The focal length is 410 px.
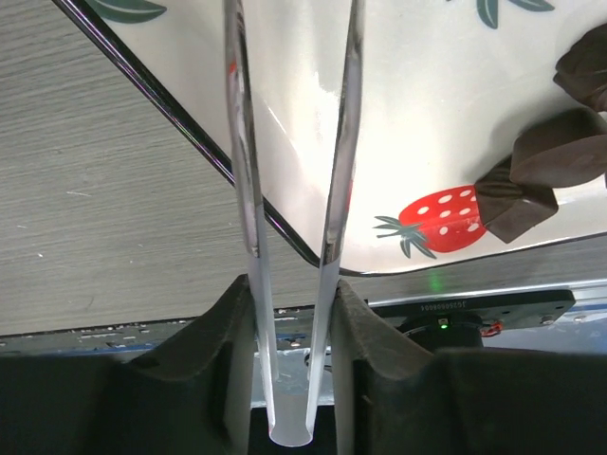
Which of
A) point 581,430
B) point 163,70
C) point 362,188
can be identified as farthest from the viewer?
point 362,188

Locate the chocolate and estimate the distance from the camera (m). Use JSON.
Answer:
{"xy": [566, 160], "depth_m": 0.142}

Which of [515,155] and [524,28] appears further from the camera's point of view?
[515,155]

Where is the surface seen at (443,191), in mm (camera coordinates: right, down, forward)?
(63, -16, 186)

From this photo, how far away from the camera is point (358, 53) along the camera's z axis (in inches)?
4.82

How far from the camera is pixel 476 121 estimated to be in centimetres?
14.9

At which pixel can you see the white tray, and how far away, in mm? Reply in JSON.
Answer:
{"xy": [472, 76], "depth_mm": 132}

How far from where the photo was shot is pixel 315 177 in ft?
0.565

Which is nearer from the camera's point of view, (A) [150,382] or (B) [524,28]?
(A) [150,382]

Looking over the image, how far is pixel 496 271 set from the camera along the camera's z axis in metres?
0.281

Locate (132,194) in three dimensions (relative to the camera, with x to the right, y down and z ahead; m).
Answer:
(-0.078, -0.015, 0.185)

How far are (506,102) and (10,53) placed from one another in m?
0.159

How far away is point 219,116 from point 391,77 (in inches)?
2.21

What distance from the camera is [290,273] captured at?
0.269 meters

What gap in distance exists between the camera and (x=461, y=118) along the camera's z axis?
0.148m

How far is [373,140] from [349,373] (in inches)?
3.91

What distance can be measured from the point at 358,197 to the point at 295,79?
72 mm

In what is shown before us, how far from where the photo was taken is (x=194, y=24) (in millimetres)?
111

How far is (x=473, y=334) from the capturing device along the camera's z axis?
325 mm
